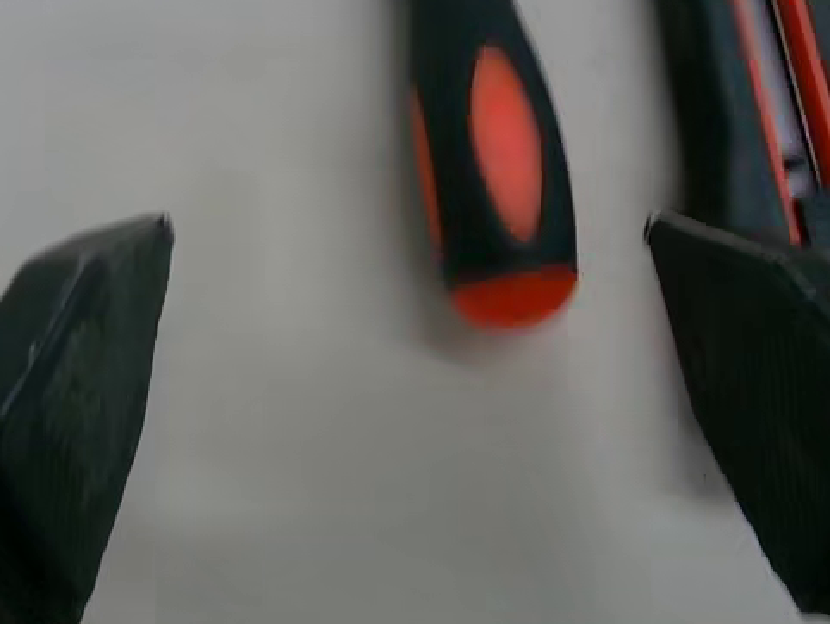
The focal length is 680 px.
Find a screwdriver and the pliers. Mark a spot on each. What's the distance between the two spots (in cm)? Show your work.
Screwdriver: at (488, 142), depth: about 12.4 cm
Pliers: at (786, 257), depth: about 7.1 cm
Offset across the image: about 3.1 cm
Depth offset = 12.4 - 7.1 = 5.3 cm
Total distance = sqrt(offset across the image^2 + depth offset^2) = sqrt(3.1^2 + 5.3^2) = 6.1 cm
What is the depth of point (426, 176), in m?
0.130
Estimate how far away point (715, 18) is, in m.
0.145
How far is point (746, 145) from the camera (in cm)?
13.4
